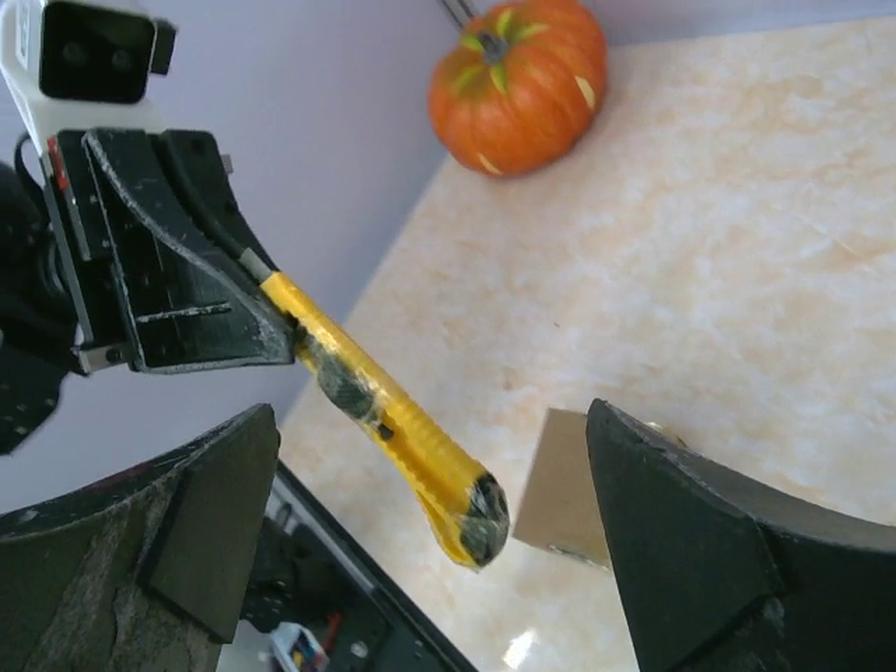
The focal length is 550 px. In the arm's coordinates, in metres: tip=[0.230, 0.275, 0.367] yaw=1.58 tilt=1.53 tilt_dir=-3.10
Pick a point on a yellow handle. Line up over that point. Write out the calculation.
Yellow handle: at (462, 500)
Going straight down, the gripper lands at: (740, 615)
Offset right in the picture ≈ -0.012 m
Offset up in the picture ≈ -0.012 m (measured parallel to the ground, though from here the point appears above the landing spot)
Picture right, in the arm's axes = (cos(yaw), sin(yaw)) = (cos(1.58), sin(1.58)) = (-0.009, 1.000)
Picture up, in the arm's axes = (-sin(yaw), cos(yaw)) = (-1.000, -0.009)
Move = offset right · picture right + offset up · picture up = -0.012 · (-0.009, 1.000) + (-0.012) · (-1.000, -0.009) = (0.012, -0.012) m
Target = tip + move = (0.230, 0.275) + (0.012, -0.012) = (0.242, 0.263) m
Distance to move = √(0.012² + (-0.012)²) = 0.017 m
Lined up before the move (within 0.02 m)? 0.017 < 0.02, so yes
